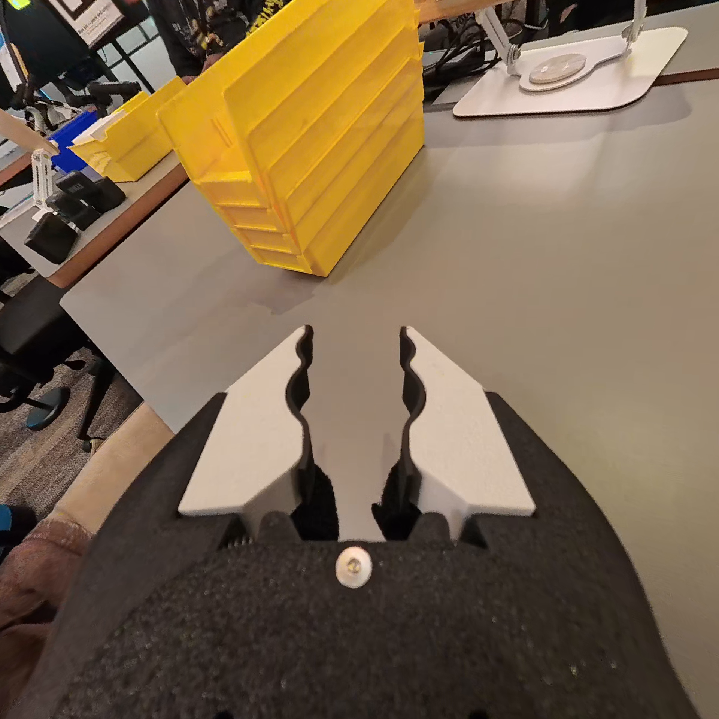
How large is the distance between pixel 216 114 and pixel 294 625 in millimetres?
392

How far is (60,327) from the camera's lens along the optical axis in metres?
0.946

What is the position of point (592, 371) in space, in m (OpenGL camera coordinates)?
(0.156, -0.008, -0.202)

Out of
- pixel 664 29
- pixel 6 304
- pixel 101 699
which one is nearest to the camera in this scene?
pixel 101 699

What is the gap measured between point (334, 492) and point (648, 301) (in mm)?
261

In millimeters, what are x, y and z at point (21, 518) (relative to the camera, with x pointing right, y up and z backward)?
(-1354, -637, -1209)

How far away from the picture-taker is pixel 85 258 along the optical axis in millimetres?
646

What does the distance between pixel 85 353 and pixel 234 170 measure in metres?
1.960

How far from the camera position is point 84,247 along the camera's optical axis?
63.8 centimetres

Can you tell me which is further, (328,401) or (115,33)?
(115,33)

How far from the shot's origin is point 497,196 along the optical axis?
32.2 centimetres

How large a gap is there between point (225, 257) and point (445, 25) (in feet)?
10.066

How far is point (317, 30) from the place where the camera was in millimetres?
241

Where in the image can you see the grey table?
(545, 272)

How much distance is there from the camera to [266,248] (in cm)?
32.7

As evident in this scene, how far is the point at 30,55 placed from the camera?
229.0 cm

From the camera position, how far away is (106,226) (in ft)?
2.151

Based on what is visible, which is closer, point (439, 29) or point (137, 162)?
point (137, 162)

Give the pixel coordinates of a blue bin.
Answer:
(71, 133)
